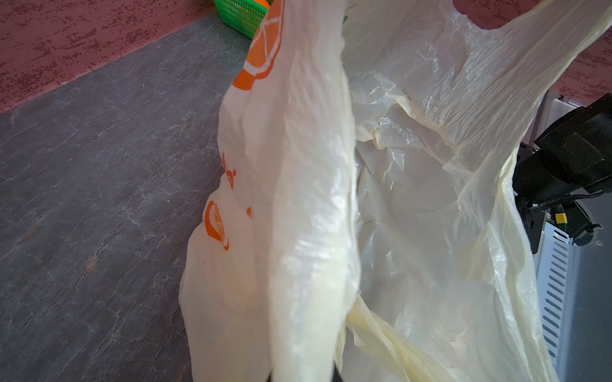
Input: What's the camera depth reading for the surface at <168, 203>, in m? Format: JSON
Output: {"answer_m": 0.309}
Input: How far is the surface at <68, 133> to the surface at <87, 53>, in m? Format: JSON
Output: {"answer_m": 0.195}
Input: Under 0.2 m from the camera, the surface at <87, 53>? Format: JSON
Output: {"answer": false}
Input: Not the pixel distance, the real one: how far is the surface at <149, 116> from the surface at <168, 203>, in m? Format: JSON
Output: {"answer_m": 0.182}
